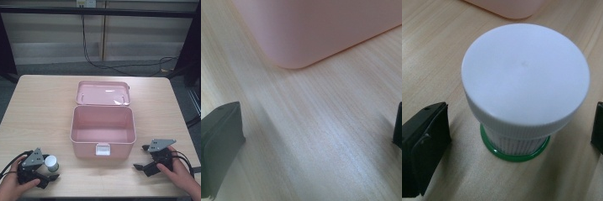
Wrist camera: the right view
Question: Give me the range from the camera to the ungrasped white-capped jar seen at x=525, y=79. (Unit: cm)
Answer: 5.7 cm

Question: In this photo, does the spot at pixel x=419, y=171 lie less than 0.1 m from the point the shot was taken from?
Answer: yes

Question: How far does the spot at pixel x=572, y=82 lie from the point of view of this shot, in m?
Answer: 0.056 m

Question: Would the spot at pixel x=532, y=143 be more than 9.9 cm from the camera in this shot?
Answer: no

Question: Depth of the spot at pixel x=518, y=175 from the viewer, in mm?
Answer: 94 mm

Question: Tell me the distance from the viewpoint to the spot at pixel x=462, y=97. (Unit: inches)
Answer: 4.5 in

